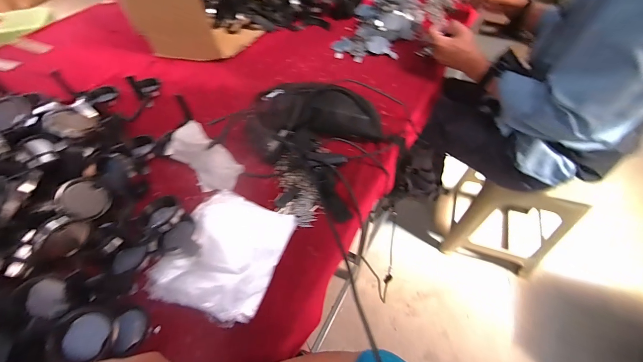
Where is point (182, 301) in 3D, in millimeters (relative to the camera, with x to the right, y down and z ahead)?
(-205, 177, 432)

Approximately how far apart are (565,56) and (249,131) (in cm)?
59.7

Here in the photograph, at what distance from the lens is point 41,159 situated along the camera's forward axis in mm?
500

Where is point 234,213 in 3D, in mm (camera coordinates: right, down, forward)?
(-153, 56, 516)

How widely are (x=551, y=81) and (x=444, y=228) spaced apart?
79.3 centimetres

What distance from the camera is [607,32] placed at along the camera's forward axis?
18.08 inches

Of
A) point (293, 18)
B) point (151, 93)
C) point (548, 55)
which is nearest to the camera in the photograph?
point (548, 55)

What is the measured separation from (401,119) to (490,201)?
525 mm

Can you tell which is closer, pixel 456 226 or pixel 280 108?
pixel 280 108

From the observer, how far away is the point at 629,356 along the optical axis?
0.944 meters

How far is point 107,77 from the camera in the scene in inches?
31.78

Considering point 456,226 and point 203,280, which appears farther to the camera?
point 456,226

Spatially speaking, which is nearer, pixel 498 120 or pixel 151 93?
pixel 498 120

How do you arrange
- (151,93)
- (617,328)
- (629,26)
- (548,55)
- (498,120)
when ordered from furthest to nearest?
(617,328), (151,93), (498,120), (548,55), (629,26)

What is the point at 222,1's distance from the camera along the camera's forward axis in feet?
2.893

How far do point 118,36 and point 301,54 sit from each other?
63.8 cm

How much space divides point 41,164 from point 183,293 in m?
0.328

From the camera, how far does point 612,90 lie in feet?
1.589

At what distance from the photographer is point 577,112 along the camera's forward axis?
0.520 m

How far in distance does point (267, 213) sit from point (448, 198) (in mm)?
1030

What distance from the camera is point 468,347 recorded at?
1.016 m

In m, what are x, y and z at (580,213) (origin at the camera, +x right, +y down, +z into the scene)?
(0.724, 0.090, 0.821)

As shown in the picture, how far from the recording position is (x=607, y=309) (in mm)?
1053
